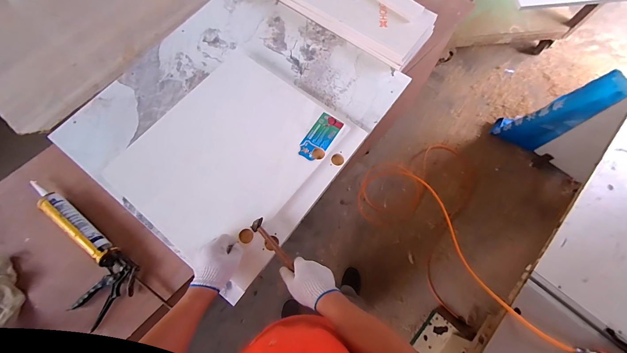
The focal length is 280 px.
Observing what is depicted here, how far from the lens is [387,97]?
0.899 m

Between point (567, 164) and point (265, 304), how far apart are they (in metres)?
1.848

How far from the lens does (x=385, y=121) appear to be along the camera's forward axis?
1645 millimetres

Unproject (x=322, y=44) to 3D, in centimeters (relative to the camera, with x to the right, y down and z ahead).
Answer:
(3.0, -45.8, 97.9)

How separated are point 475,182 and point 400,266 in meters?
0.685

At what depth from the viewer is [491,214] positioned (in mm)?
1597

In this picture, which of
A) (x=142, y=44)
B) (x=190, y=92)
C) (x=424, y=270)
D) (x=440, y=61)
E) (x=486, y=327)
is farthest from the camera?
(x=440, y=61)

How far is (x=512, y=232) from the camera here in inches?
59.99

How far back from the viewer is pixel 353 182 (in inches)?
65.98

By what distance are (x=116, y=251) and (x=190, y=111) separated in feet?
1.430

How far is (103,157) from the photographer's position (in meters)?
0.820

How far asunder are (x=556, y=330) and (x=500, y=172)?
4.061ft

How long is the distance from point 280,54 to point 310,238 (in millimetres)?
951

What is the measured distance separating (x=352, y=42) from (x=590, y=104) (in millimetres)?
1183

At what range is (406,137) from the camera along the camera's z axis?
175.9cm

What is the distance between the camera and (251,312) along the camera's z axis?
4.752 ft

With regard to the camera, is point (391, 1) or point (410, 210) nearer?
point (391, 1)

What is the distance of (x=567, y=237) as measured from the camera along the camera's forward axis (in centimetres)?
78.6

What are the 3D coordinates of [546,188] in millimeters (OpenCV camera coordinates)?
(1385, 70, 1682)

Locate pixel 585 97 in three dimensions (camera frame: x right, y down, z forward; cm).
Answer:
(124.9, -36.0, 130.0)

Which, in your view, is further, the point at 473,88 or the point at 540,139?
the point at 473,88

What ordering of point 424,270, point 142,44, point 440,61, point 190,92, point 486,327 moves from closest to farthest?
point 486,327
point 190,92
point 142,44
point 424,270
point 440,61

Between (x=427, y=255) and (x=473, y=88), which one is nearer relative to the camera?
(x=427, y=255)
